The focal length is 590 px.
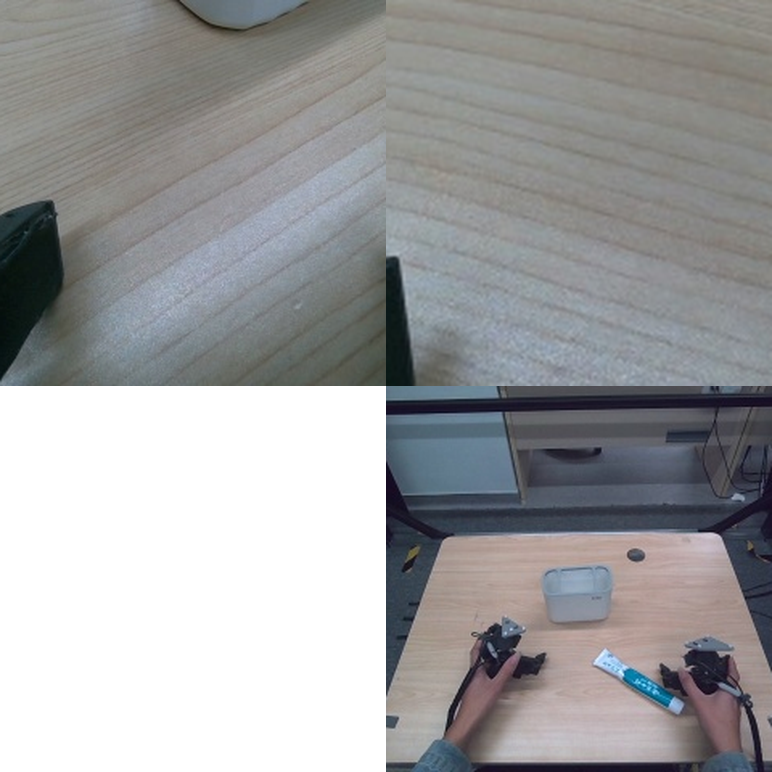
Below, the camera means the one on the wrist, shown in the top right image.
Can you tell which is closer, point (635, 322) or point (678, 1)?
point (635, 322)

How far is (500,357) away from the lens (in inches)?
3.85

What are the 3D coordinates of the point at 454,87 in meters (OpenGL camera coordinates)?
(-0.026, 0.022, -0.130)

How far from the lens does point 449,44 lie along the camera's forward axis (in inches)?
5.40

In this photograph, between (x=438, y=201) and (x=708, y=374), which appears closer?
(x=708, y=374)

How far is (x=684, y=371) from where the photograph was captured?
0.094m

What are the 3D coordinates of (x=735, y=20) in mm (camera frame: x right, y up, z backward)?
(36, 39, -134)

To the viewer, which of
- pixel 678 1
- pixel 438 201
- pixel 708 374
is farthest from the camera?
pixel 678 1

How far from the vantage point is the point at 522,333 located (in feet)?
0.328

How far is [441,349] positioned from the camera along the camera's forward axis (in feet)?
0.327

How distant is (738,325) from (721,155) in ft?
0.115

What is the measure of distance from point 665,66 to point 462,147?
0.046m

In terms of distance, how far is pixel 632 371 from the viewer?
94 mm

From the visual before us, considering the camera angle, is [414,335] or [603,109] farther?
[603,109]

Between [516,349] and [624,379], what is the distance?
1.9 cm

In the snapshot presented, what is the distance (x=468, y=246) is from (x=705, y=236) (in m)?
0.044

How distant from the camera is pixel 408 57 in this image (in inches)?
5.35

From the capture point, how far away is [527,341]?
9.9 cm

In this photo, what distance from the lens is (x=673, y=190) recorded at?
0.112 meters

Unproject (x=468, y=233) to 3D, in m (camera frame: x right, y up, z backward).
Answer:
(-0.020, -0.008, -0.111)

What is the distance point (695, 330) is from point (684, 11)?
0.076m

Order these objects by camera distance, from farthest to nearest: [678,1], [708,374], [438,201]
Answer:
[678,1] > [438,201] > [708,374]
